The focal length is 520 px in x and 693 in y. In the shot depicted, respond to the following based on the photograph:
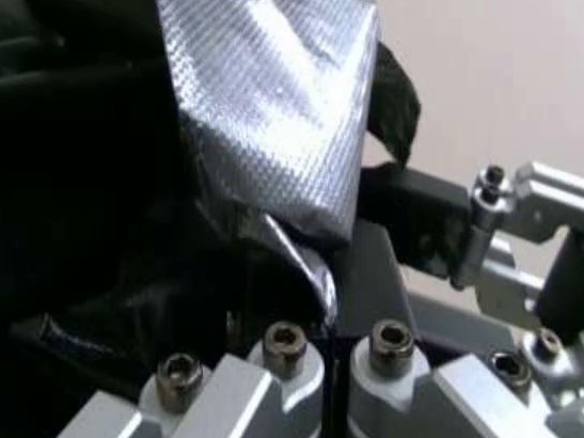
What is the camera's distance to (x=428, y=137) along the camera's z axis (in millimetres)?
561

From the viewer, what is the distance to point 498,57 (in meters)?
0.684

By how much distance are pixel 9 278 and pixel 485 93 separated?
60.0 cm

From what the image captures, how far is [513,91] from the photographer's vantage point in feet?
2.380

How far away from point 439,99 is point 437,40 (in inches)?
1.88

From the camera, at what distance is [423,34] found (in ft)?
1.777

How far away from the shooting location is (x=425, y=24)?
543mm

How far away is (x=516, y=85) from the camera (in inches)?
28.91

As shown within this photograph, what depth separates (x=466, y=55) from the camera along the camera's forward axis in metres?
0.617

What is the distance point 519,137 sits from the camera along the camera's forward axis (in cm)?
75.3

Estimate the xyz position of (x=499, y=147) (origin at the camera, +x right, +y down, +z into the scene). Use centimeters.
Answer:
(27.0, -7.0, 70.1)

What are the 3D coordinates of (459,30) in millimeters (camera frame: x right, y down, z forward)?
(190, -161, 603)

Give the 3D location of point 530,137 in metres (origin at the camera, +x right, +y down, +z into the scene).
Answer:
(0.347, -0.090, 0.785)

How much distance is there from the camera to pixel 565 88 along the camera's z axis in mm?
893
